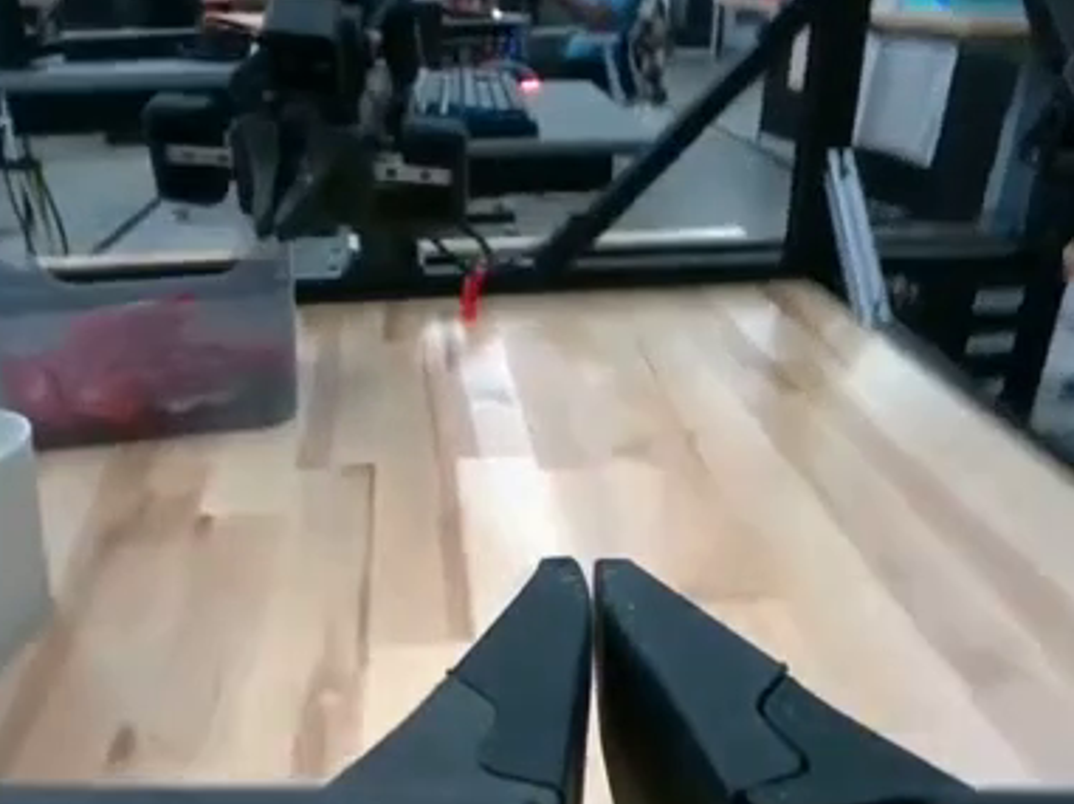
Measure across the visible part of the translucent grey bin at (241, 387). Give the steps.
True size ≈ 9.1 cm
Edge pixels: (111, 282), (124, 442)
Size in pixels = √((124 − 111)² + (442 − 282)²) = 161 px
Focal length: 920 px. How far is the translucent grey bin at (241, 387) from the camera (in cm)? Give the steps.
Distance = focal length × true size / size in pixels = 920 × 9.1 / 161 = 52.0 cm
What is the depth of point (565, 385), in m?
0.593
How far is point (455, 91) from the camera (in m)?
1.226
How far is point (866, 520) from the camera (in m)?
0.440
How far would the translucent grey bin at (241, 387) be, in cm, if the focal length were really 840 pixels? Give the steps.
Distance = focal length × true size / size in pixels = 840 × 9.1 / 161 = 47.5 cm
